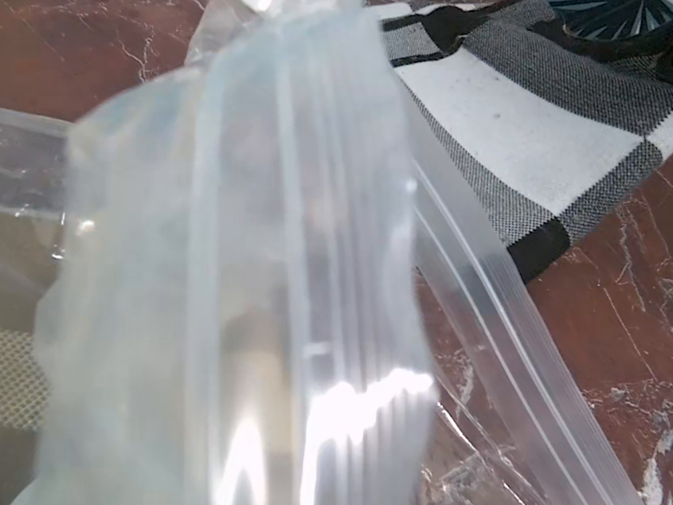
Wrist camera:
Depth-wise, of the point at (578, 274) and the point at (617, 424), the nearer is the point at (617, 424).
The point at (559, 287) lies at roughly 389 mm from the camera.
From the viewpoint of this photo, the point at (59, 61) is 339 mm away.
